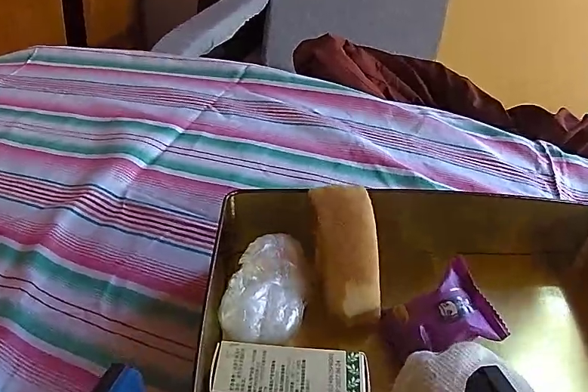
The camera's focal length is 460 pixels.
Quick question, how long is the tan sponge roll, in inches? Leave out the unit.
3.1

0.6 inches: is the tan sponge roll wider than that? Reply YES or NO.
YES

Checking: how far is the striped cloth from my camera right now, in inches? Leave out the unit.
12.0

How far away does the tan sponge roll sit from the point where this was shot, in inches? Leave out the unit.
9.7

